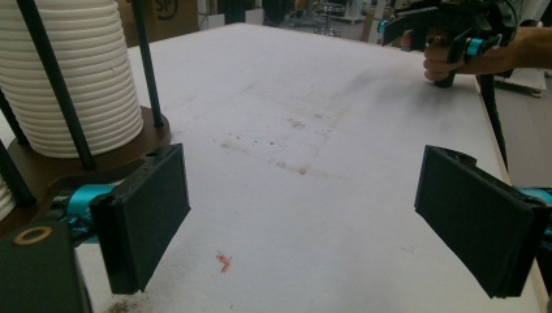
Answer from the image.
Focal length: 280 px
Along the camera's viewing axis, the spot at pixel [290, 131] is 264 mm out.
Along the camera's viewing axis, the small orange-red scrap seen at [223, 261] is 145 mm out.
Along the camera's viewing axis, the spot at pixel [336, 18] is 4037 mm out.
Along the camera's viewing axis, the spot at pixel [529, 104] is 2163 mm out.
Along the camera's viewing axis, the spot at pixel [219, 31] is 600 mm out.
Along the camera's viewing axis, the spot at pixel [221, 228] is 163 mm out.
